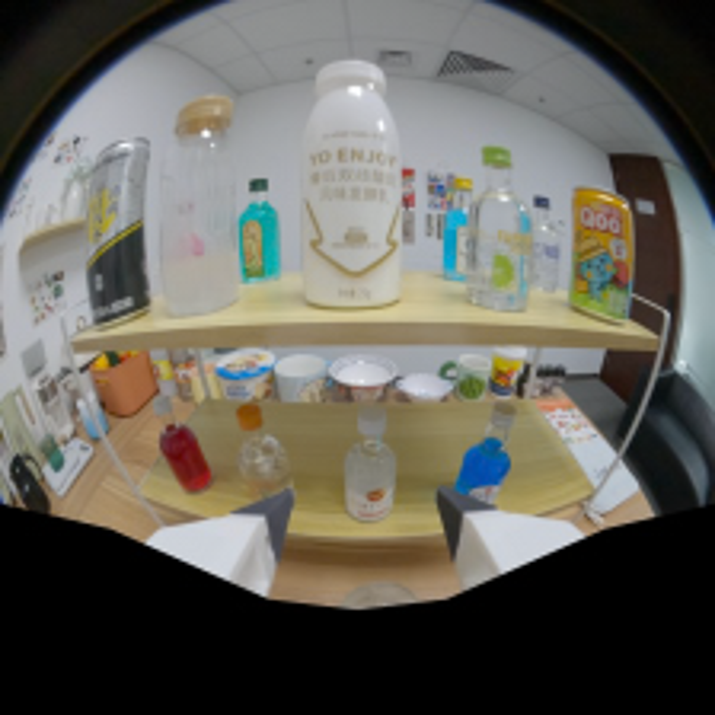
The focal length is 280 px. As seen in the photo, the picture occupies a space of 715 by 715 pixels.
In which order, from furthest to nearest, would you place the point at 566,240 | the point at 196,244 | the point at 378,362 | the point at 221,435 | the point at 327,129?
the point at 566,240 > the point at 378,362 > the point at 221,435 > the point at 196,244 > the point at 327,129

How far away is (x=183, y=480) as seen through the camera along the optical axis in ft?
0.658

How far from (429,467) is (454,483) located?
0.045 m

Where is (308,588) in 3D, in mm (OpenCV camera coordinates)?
(-61, 284, 251)

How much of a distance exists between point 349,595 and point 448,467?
155mm

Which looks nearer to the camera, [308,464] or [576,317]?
[576,317]

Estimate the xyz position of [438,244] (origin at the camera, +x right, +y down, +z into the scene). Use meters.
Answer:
(0.559, -0.795, 1.753)

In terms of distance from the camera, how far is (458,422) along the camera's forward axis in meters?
0.317

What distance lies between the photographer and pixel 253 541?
0.076 meters

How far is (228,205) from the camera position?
13.1 cm

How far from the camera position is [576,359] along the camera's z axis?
2046mm

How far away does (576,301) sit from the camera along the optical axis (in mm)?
147

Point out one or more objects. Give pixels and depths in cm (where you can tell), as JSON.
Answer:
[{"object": "two-level wooden shelf", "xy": [400, 333], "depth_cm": 11.6}, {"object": "clear bottle", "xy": [371, 470]}, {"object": "large white bottle", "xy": [352, 186], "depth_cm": 10.5}, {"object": "clear jar", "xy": [199, 212]}, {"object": "yellow can", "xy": [601, 253]}, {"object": "red bottle", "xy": [183, 458], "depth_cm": 19.3}]

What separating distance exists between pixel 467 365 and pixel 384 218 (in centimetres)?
56.6

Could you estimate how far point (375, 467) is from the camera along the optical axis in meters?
0.178

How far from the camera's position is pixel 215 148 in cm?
10.4

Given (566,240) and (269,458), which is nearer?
(269,458)

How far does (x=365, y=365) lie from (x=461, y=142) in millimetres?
1886
